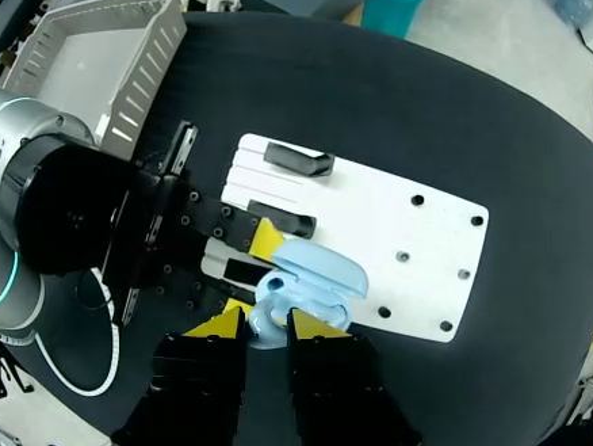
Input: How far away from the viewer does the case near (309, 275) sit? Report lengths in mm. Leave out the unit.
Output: 130
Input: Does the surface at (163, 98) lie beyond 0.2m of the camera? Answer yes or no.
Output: Yes.
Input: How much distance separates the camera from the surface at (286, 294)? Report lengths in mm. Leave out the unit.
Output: 129
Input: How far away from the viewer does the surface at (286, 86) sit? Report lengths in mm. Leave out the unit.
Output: 307
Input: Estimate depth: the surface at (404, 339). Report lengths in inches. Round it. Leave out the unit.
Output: 11
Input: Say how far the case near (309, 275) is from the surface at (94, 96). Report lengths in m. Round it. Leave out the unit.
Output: 0.43
